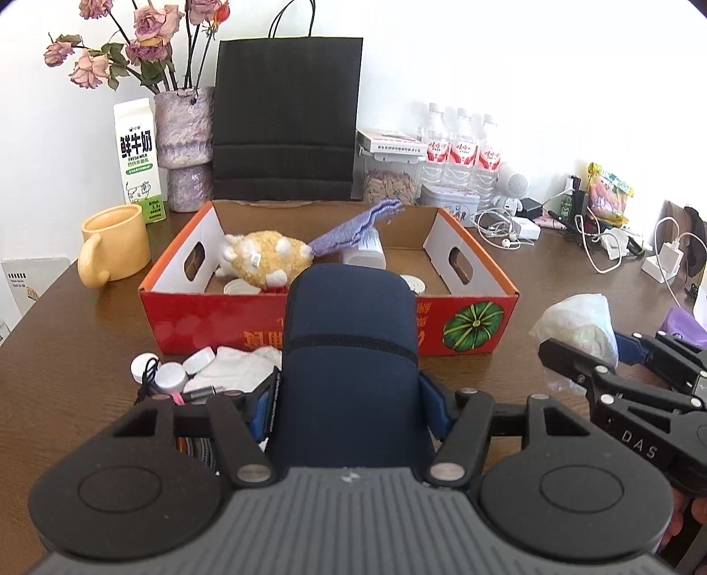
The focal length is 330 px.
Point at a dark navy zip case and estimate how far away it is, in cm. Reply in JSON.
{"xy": [349, 354], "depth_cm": 12.7}
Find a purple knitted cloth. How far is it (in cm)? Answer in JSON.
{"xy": [354, 230], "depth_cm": 32.9}
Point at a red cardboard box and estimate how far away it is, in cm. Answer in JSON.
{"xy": [469, 323], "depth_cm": 27.6}
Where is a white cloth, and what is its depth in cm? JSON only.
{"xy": [239, 372], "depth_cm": 24.0}
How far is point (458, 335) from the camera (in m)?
0.284
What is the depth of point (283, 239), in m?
0.299
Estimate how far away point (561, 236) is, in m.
0.635
